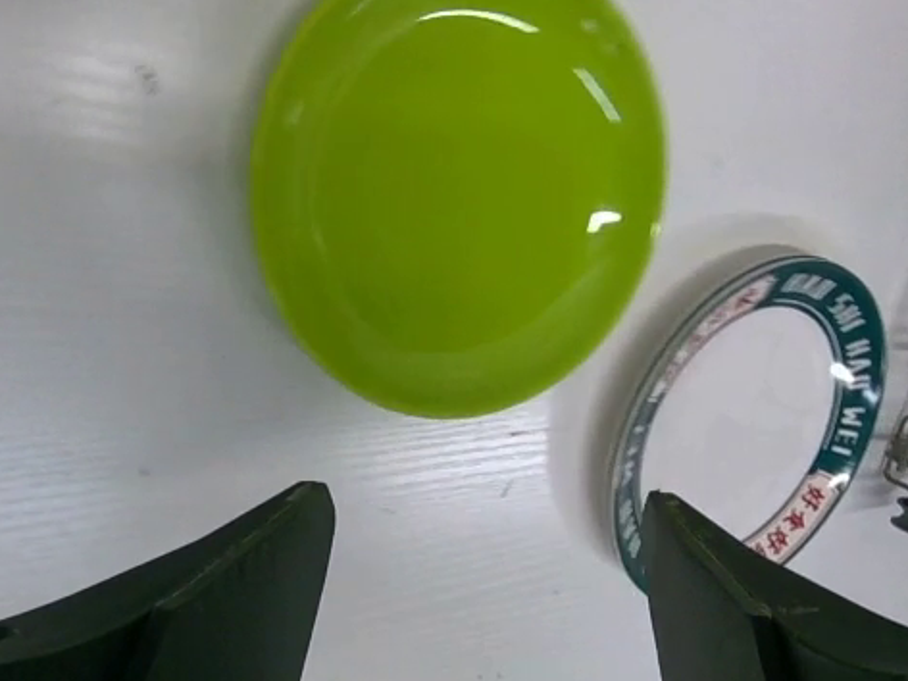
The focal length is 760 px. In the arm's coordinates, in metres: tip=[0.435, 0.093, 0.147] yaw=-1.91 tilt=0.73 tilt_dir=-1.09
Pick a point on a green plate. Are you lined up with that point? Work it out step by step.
Green plate: pixel (458, 160)
Where the gripper would land if lowered straight down: (312, 360)
Error right in the picture ≈ 0.056 m
Error up in the picture ≈ 0.059 m
Picture right, in the arm's axes = (cos(yaw), sin(yaw)) = (cos(-1.91), sin(-1.91)) = (-0.333, -0.943)
Picture up, in the arm's axes = (-sin(yaw), cos(yaw)) = (0.943, -0.333)
Move = error right × picture right + error up × picture up = 0.056 × (-0.333, -0.943) + 0.059 × (0.943, -0.333) = (0.037, -0.072) m
Goal = tip + move = (0.435, 0.093) + (0.037, -0.072) = (0.472, 0.021) m
Length of the move = √(0.037² + (-0.072)²) = 0.081 m
Lined up (within 0.02 m)? 0.081 ≥ 0.02, so no
